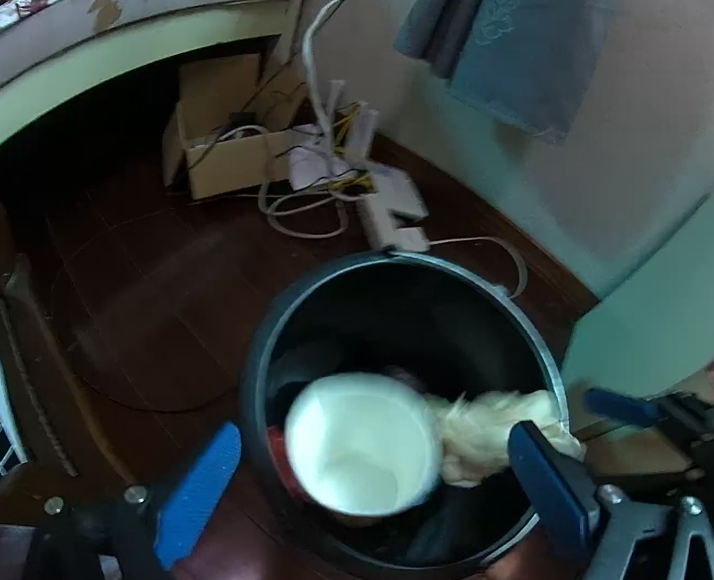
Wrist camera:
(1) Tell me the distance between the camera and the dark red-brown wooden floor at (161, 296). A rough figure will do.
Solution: 0.47 m
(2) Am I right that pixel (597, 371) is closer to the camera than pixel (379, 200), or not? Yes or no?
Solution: yes
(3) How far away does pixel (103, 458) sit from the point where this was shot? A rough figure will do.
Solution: 0.24 m
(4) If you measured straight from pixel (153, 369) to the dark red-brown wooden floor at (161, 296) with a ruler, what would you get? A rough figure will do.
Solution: 0.12 m
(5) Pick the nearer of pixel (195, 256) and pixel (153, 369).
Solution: pixel (153, 369)
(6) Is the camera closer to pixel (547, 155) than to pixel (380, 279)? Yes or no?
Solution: no
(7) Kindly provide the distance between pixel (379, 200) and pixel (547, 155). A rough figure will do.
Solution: 0.33 m
